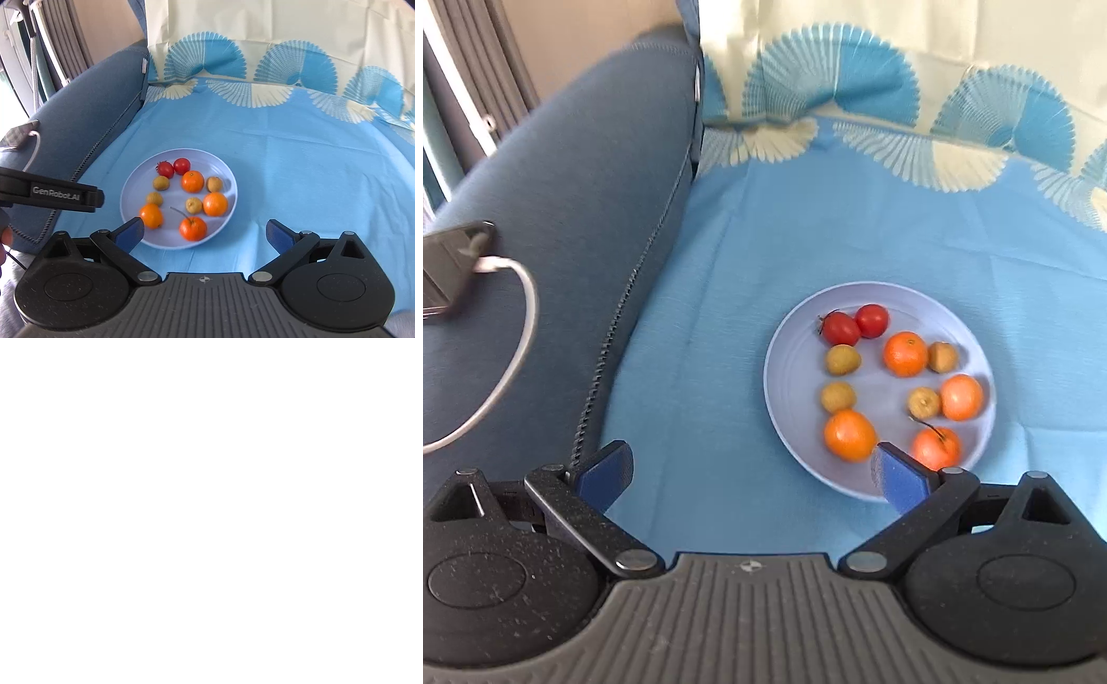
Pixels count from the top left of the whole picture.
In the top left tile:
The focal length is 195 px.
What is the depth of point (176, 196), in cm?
33.0
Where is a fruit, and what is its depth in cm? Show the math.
Pixel: (192, 181)
Opposite edges: (180, 182), (204, 182)
Size in the image = 204 - 180 = 24 px
Actual size ~ 4.1 cm
Depth = focal length * actual size / size in the image = 195 * 4.1 / 24 = 33.3 cm
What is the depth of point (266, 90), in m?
0.503
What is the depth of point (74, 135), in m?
0.335
